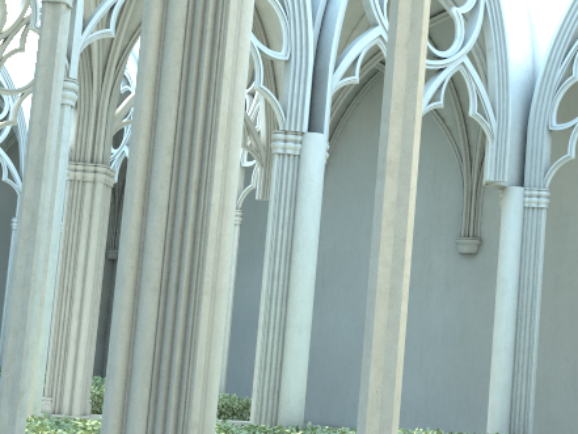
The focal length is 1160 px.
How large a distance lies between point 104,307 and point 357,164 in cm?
990

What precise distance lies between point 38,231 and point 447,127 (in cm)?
1509

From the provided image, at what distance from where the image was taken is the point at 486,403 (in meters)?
20.6

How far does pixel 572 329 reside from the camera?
1943cm

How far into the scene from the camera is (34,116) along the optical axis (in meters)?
7.54

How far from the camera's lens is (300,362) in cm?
1231

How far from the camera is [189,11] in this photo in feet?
20.1

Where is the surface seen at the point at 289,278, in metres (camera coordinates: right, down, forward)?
(0.00, 0.66, 12.48)

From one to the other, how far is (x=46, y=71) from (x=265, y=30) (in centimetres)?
1103

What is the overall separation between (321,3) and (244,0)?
6.88 meters

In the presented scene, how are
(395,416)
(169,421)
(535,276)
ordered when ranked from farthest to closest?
(535,276) → (169,421) → (395,416)

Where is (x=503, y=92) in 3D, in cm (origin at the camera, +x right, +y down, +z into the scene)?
(273, -158, 1483)

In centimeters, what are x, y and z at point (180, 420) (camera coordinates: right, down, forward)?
(-55, 103, 586)

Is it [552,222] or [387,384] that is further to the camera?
[552,222]

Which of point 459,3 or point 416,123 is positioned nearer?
point 416,123

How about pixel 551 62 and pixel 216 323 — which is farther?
pixel 551 62

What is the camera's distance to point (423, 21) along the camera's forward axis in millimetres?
4972

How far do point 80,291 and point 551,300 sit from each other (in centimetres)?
830

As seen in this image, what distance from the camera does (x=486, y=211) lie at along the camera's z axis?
21.2m

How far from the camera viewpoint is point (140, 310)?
596 cm

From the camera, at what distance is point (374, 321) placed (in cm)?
483

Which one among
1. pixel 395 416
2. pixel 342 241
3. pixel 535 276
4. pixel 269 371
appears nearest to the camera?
pixel 395 416

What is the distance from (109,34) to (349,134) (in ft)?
44.4
